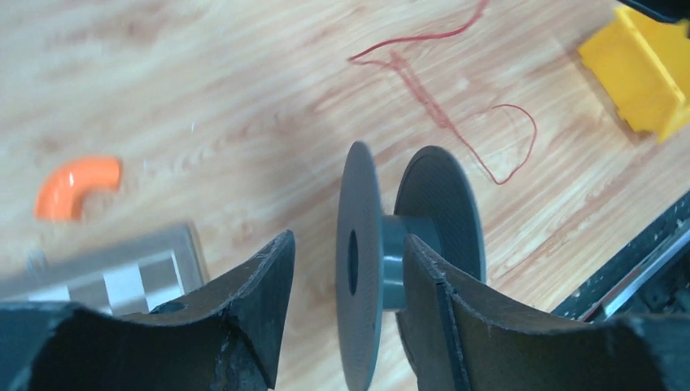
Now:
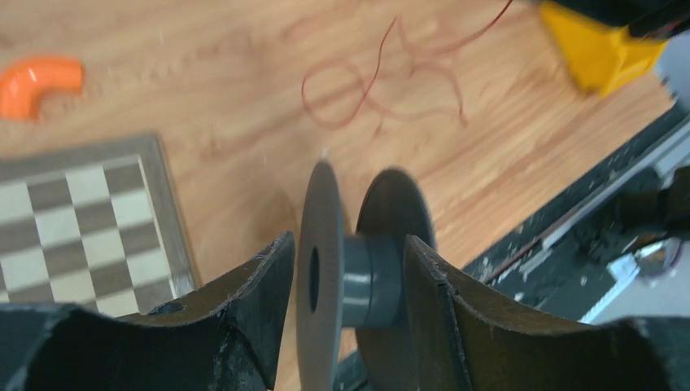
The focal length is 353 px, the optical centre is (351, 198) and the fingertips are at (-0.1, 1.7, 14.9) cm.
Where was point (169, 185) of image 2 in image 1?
[202, 277]
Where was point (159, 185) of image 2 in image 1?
[192, 279]
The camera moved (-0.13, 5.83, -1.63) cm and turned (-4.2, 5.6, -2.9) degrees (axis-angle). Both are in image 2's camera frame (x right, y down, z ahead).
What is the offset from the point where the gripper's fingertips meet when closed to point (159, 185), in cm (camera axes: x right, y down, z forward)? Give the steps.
In image 1: (192, 279)
Lens distortion: small
Corrected for the turn = (192, 279) rotated by (4.2, -5.6, 2.9) degrees = (148, 246)
Parallax in y = 246 - 185 = 61 px
Pixels from centre = 246 - 198 = 48 px
Depth = (focal length * move down - pixels from centre * move ahead) / parallax = (353 * 5.83 - 48 * (-1.63)) / 61 = (2057.99 - (-78.24)) / 61 = 2136.23 / 61 = 35.0 cm
Right of the camera ~ -19.2 cm
Down from the camera ~ -1.4 cm
Offset = (right, down, depth) - fingertips = (-19.2, -1.4, 35.0) - (-0.1, 1.7, 14.9) = (-19.1, -3.1, 20.1) cm
Between the fingers? no
